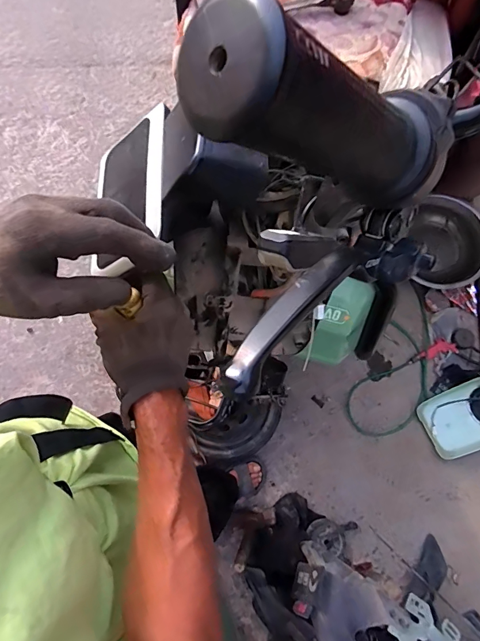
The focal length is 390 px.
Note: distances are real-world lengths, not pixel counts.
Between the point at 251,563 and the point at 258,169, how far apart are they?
3.883ft

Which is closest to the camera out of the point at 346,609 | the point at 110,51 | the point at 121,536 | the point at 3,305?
the point at 3,305

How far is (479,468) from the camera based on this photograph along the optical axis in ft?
4.172

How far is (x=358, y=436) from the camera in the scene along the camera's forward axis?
1.314 metres

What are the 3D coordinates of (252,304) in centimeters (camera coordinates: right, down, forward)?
(1.9, -2.2, 56.2)

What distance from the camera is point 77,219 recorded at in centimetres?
27.0

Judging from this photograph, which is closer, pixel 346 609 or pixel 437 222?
pixel 346 609

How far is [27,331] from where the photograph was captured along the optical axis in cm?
143.2

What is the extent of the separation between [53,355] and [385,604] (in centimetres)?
124.4

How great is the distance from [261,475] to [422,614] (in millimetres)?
536

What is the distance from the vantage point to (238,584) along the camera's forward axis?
1212 mm

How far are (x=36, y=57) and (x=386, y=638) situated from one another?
2549mm

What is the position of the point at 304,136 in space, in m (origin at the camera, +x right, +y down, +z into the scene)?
(0.021, -0.059, 0.129)

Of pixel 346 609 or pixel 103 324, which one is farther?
pixel 346 609

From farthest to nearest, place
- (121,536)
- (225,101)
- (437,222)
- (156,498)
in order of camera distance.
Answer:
(437,222) > (121,536) > (156,498) > (225,101)

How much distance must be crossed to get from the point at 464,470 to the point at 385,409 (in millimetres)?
316

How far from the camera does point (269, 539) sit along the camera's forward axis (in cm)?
118.6

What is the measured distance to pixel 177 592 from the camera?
1.002 feet

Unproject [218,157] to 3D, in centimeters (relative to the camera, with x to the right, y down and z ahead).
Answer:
(-1.7, -13.6, 33.3)

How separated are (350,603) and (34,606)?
0.910m

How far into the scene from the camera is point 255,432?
4.064 ft

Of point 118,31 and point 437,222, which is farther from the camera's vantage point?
point 118,31

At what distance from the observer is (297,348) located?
2.016 feet
